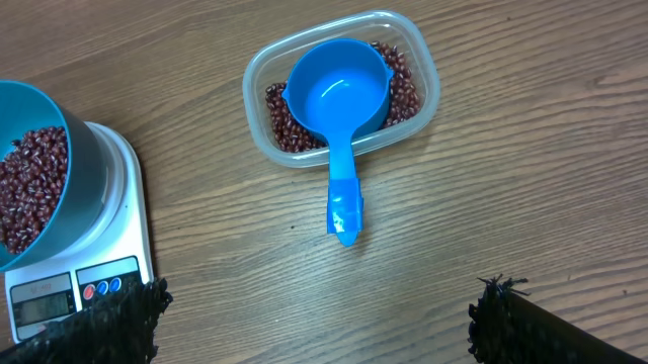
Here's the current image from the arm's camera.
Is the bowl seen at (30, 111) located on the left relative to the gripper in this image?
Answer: Yes
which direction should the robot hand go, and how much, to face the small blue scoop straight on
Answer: 1.3 cm right and 1.7 cm up
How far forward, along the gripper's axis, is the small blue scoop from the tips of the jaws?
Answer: 25.1 cm
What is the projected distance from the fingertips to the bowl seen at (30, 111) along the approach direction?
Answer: 24.1 cm
